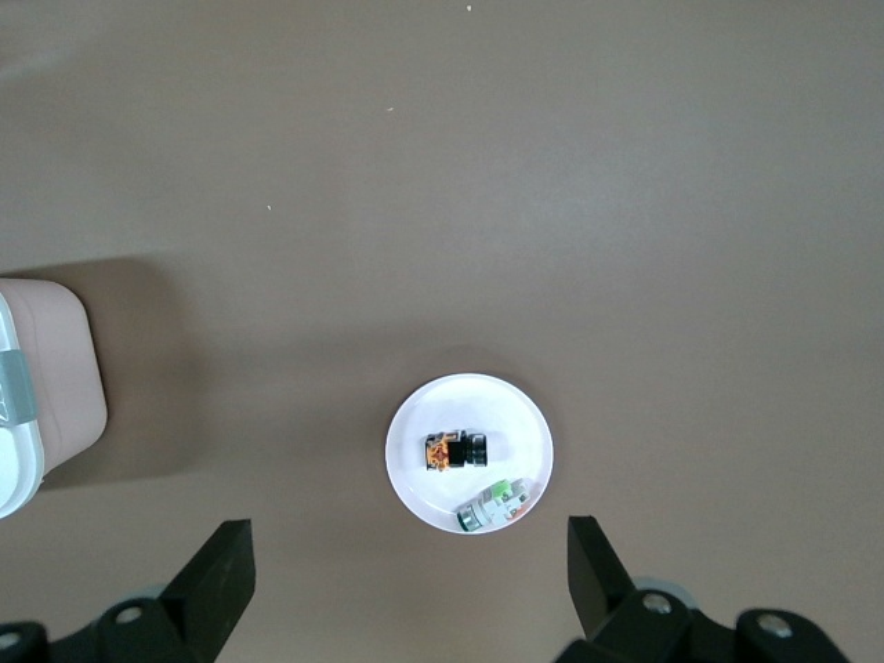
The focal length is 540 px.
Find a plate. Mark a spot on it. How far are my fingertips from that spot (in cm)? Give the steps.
Where the fingertips would meet: pixel (410, 528), depth ≈ 16.4 cm
Plate: pixel (464, 401), depth ≈ 59.6 cm
Ahead = object depth - fingertip depth = 59.6 - 16.4 = 43.2 cm
Right of the fingertips ≈ 3.2 cm
Down from the fingertips ≈ 1.5 cm
Distance = √(ahead² + right² + down²) = √(43.2² + 3.2² + 1.5²) = 43.3 cm
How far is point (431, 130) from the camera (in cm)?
56.2
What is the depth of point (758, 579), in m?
0.609
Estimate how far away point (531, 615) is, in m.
0.629
